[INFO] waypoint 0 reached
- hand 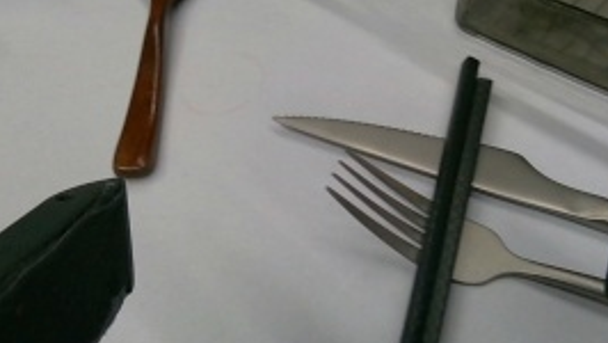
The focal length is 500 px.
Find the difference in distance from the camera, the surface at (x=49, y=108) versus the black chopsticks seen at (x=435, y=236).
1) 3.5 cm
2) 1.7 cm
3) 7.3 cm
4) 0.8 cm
3
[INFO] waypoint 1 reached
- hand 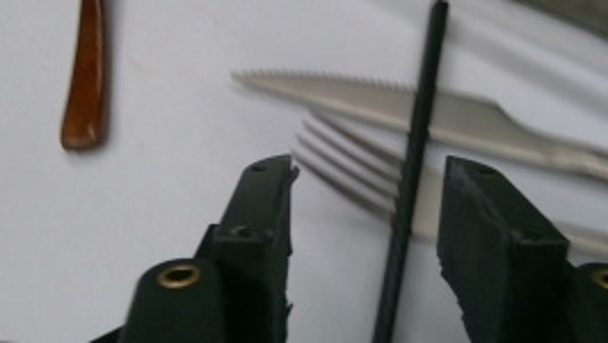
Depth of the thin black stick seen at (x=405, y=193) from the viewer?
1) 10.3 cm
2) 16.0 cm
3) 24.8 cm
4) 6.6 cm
2
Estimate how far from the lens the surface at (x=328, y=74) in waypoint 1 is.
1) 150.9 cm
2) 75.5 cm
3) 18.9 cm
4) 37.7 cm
3
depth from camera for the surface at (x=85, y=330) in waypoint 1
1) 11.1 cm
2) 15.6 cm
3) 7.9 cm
2
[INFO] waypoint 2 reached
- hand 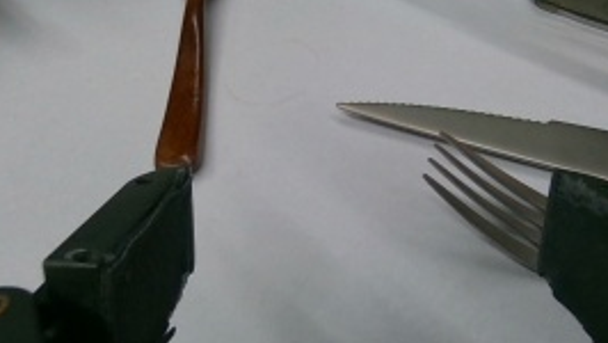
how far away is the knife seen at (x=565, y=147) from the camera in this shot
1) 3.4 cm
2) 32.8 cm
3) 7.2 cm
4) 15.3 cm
4
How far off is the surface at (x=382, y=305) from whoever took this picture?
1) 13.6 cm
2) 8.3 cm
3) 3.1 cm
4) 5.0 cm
1
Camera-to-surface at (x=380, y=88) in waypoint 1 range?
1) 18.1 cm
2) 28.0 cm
1
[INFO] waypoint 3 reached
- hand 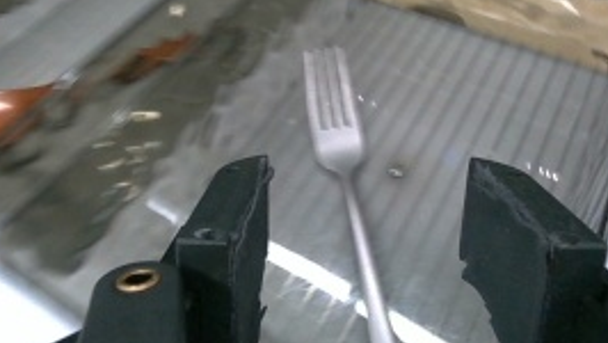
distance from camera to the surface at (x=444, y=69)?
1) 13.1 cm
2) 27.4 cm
2
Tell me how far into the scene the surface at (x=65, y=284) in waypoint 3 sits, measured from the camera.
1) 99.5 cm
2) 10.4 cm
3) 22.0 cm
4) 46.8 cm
3
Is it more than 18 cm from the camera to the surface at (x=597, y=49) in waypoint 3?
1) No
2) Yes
2
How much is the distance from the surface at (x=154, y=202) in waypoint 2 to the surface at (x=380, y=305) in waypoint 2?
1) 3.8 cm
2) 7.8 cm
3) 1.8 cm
2
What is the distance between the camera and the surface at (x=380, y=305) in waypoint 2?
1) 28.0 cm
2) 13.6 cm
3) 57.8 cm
2
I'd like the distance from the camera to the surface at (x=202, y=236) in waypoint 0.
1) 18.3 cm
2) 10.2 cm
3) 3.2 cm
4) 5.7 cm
1
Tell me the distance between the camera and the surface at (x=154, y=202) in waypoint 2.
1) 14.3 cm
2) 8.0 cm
2
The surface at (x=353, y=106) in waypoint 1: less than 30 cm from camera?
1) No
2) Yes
2
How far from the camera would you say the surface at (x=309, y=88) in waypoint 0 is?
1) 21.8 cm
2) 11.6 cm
1
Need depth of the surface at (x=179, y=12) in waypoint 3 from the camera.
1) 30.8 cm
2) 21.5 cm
2
